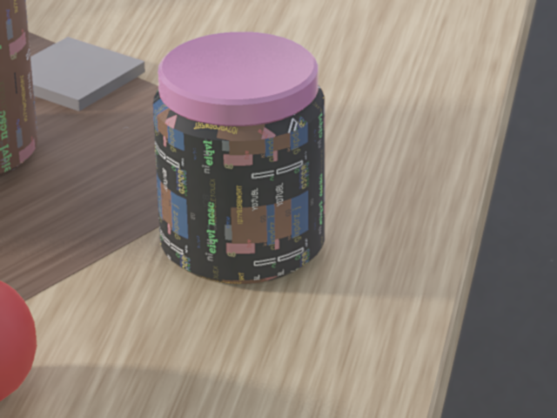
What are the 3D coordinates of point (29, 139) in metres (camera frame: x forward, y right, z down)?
(1.113, -0.140, -0.039)

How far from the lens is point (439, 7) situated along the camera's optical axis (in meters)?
1.295

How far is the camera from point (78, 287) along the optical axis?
101.0 centimetres

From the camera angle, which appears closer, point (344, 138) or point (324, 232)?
point (324, 232)

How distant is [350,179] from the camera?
3.614 feet

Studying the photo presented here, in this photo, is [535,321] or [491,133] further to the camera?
[535,321]

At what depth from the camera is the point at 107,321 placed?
98.3cm

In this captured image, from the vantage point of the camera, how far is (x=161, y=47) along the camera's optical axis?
1250 millimetres

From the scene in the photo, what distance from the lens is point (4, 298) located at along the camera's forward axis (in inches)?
35.55

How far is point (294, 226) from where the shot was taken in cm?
99.8

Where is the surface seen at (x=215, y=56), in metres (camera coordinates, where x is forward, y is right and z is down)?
(0.997, -0.032, -0.077)

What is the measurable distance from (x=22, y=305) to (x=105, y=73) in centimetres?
31.7

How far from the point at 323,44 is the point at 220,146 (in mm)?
300

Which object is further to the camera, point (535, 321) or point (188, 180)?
point (535, 321)

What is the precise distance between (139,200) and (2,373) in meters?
0.210

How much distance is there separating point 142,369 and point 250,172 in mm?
110

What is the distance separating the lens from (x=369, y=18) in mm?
1282
